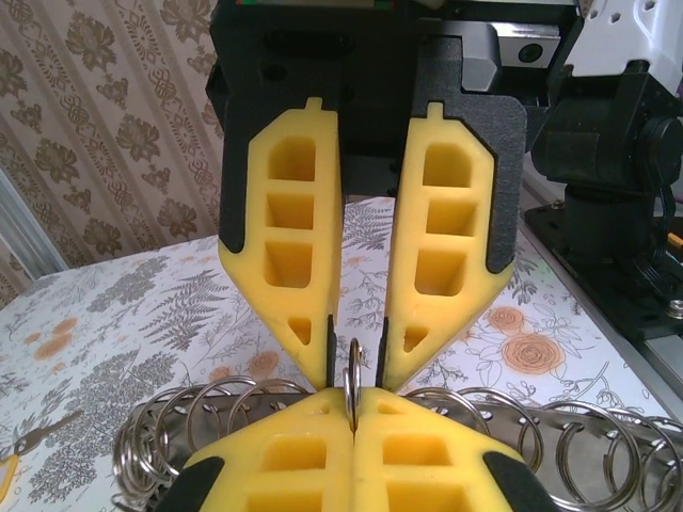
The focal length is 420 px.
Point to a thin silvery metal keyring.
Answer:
[354,368]

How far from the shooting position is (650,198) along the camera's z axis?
30.7 centimetres

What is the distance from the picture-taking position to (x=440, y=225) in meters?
0.10

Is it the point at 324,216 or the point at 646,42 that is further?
the point at 646,42

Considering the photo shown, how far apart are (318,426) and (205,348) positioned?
35.2cm

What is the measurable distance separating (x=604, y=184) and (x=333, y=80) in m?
0.26

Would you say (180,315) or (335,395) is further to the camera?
(180,315)

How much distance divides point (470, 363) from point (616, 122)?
0.19 metres

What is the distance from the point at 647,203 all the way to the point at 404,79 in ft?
0.94

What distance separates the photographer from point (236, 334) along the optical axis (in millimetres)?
401

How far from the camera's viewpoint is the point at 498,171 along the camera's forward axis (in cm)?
9.2

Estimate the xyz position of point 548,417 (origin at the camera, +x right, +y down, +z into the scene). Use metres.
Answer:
(0.112, 0.089, 0.228)

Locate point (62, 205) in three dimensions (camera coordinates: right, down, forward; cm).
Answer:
(-46.7, -8.5, 68.0)

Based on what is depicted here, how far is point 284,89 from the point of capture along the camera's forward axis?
0.10 m

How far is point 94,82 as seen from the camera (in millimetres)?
583

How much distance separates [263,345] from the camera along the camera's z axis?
1.233 feet

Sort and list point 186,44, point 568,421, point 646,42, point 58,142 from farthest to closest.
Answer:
point 58,142 → point 186,44 → point 646,42 → point 568,421

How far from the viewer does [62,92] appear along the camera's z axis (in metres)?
0.59
